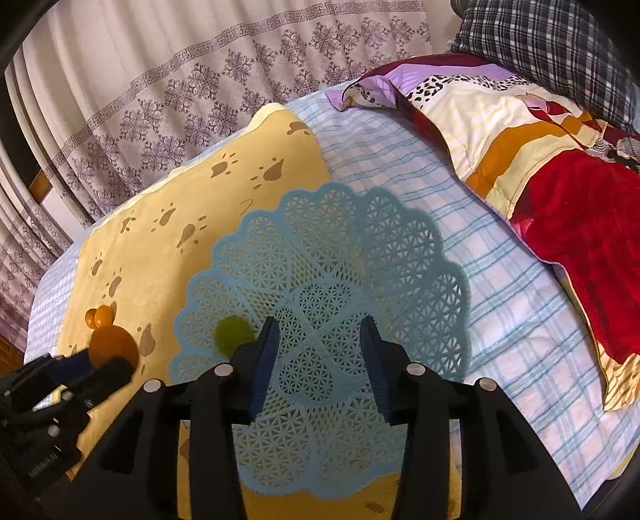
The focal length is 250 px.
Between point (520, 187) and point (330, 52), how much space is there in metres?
0.768

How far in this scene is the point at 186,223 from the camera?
13.52 inches

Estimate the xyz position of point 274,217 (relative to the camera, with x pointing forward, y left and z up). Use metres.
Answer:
(0.207, 0.037, 0.039)

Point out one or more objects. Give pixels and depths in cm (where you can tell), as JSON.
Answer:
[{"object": "blue-and-white checked sheet", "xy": [500, 288], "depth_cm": 15.2}, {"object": "patchwork quilt", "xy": [560, 168]}]

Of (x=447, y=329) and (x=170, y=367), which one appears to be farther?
(x=170, y=367)

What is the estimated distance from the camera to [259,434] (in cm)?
13.8

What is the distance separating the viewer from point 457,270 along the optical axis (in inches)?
4.16

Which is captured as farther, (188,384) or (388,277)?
(388,277)

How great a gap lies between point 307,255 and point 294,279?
25 mm

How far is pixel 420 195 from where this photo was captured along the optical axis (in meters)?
0.238

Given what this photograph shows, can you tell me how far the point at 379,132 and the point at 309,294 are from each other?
0.283 metres

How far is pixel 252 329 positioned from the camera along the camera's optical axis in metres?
0.181

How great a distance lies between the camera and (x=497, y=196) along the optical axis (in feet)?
0.573

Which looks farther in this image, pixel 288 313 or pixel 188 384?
pixel 288 313

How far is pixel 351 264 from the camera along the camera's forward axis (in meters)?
0.192

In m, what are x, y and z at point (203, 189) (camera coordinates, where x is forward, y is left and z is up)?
(0.386, 0.201, 0.130)

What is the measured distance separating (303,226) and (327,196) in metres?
0.035

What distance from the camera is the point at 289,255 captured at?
0.215 metres
